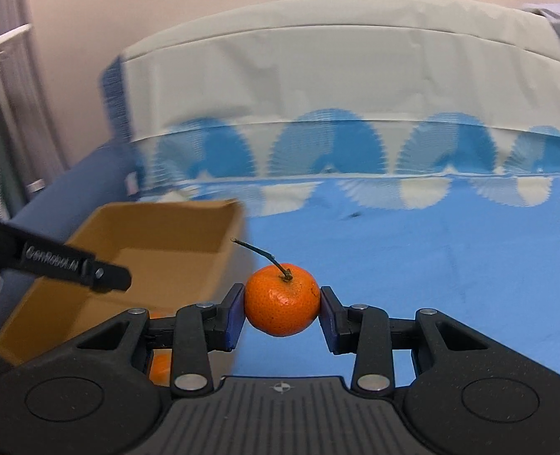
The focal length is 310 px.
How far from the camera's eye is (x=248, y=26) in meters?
0.581

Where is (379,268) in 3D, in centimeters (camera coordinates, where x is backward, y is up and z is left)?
(-47.2, -6.5, -15.6)

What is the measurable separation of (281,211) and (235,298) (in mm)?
521

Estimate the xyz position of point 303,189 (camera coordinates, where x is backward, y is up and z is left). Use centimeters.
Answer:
(-66.7, 8.1, -5.0)

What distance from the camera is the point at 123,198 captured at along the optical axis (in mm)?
679

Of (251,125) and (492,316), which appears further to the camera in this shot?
(251,125)

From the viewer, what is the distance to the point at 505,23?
1.563 feet

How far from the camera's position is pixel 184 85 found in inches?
25.45

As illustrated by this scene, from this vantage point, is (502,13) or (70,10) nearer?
(502,13)

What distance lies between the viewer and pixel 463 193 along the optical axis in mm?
583

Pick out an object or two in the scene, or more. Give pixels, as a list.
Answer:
- stem (269, 257)

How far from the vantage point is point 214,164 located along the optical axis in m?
0.723

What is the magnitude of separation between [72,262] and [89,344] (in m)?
0.074

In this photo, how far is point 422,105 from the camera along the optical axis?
60.3cm

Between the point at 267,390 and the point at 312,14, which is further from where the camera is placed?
the point at 312,14

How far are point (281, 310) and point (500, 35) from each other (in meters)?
0.807

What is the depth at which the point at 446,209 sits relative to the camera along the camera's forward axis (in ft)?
1.819

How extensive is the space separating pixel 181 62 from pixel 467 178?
716 mm
